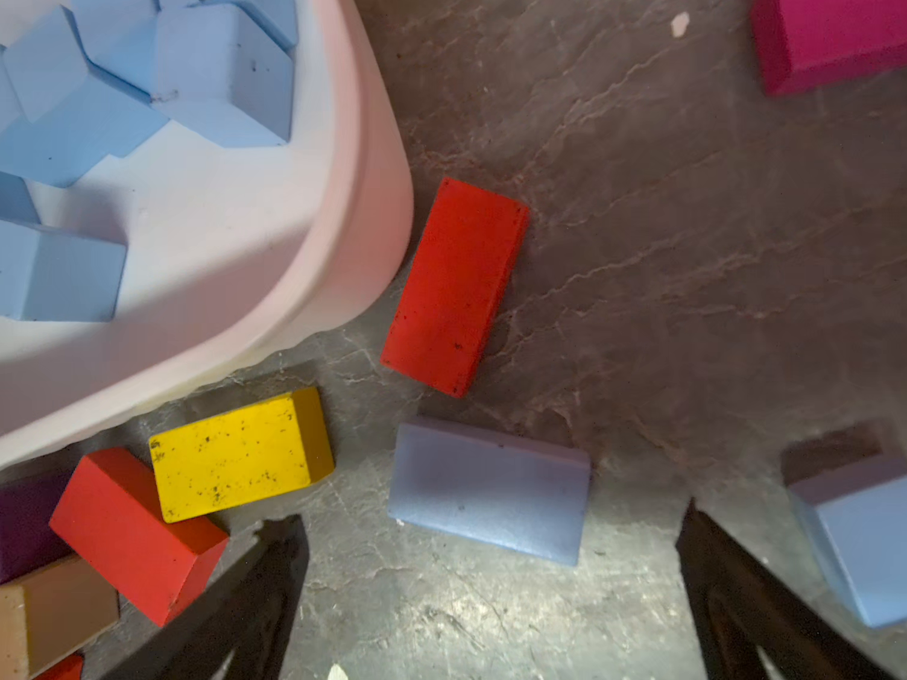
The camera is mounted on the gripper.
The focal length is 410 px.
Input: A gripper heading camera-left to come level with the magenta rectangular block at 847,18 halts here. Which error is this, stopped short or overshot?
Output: overshot
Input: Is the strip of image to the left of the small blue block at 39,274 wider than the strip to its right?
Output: no
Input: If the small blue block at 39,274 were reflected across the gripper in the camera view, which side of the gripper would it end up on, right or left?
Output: right
